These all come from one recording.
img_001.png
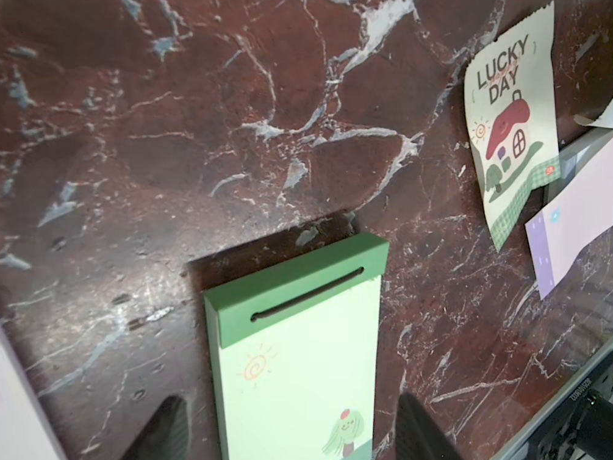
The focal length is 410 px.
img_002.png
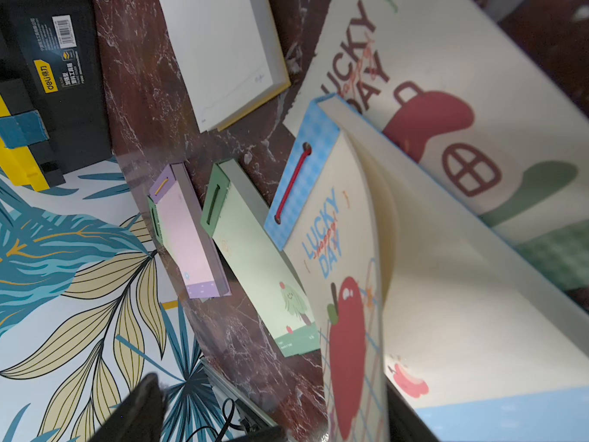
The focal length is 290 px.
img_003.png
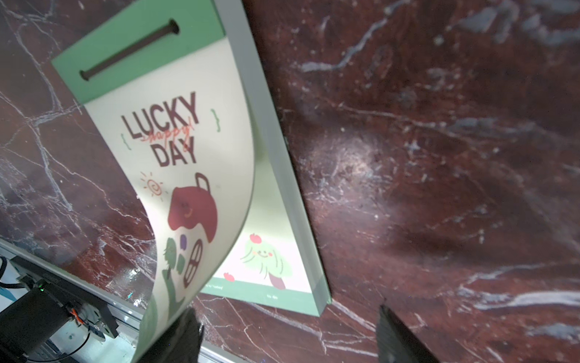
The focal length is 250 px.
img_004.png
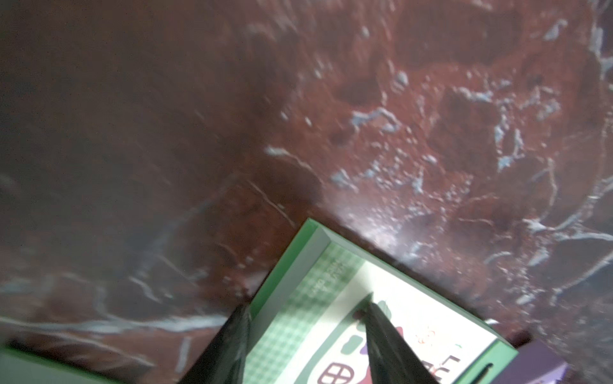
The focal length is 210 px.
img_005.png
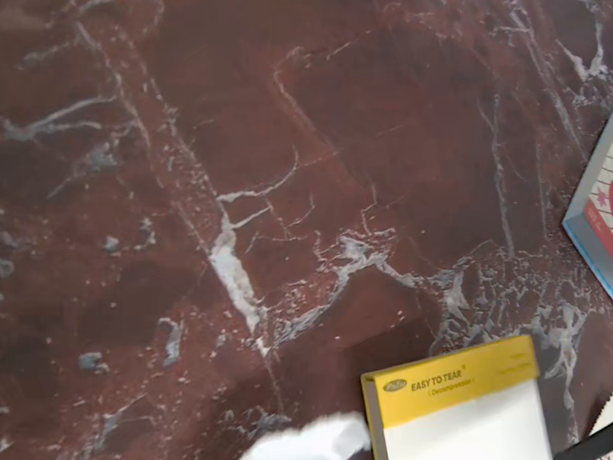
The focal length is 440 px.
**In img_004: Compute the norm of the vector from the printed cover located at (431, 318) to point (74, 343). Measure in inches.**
6.2

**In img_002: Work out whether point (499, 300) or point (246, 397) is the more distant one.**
point (246, 397)

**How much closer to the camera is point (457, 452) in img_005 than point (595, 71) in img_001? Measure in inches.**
5.2

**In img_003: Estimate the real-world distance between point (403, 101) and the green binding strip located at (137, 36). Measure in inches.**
3.7

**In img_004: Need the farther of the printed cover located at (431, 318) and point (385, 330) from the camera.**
printed cover located at (431, 318)

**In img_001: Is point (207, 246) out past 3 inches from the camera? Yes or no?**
Yes.

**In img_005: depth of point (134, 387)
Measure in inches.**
6.0

